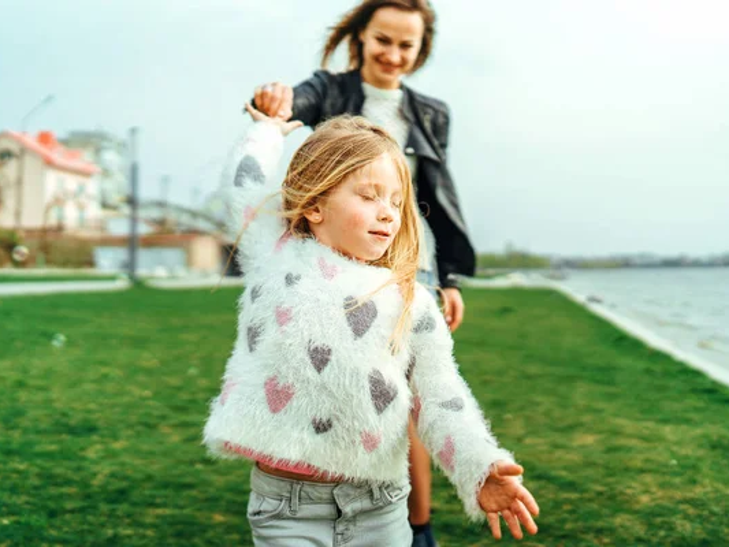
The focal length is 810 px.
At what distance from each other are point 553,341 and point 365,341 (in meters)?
7.19

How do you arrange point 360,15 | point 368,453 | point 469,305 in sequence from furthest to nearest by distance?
point 469,305 → point 360,15 → point 368,453

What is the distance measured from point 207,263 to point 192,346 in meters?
36.7

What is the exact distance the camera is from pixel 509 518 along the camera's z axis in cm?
146

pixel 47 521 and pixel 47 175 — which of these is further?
pixel 47 175

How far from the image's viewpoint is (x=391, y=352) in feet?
5.42

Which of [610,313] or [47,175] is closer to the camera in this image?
[610,313]

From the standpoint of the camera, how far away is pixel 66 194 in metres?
43.5

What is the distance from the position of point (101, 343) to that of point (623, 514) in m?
5.96

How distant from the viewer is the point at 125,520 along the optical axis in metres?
2.89

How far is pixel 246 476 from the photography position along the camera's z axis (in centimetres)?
345

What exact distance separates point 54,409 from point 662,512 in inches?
133

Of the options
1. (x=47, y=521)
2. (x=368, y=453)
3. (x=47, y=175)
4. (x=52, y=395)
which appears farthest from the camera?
(x=47, y=175)

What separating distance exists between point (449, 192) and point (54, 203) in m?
42.4

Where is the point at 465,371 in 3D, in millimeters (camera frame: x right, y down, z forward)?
(776, 750, 6224)

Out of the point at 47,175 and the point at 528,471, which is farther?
the point at 47,175

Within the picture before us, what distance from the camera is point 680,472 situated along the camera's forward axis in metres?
3.47

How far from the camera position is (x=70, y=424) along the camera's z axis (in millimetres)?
4367

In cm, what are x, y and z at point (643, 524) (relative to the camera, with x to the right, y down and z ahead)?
(98, 88, 283)

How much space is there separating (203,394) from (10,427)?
52.2 inches

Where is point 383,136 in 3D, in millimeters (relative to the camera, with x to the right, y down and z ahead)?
(42, -299, 1769)

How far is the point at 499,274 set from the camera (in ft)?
115

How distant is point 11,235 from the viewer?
33221mm
